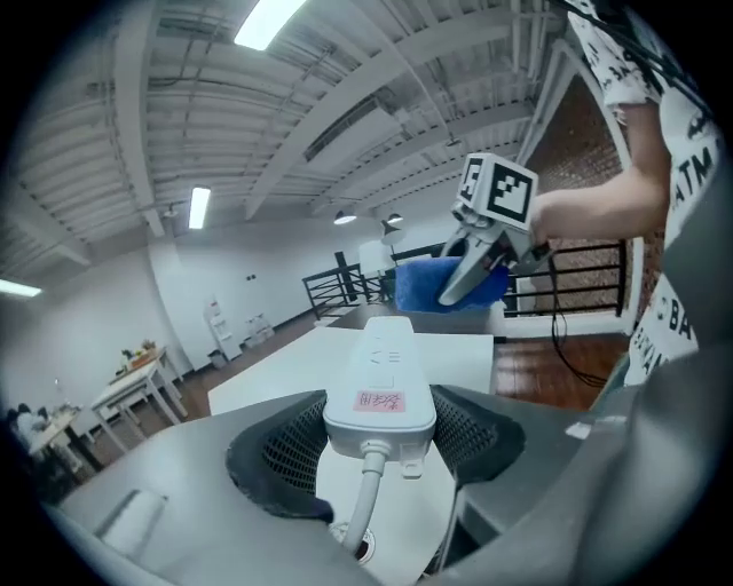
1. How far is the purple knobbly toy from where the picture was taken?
can't see any purple knobbly toy
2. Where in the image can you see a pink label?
(378, 400)
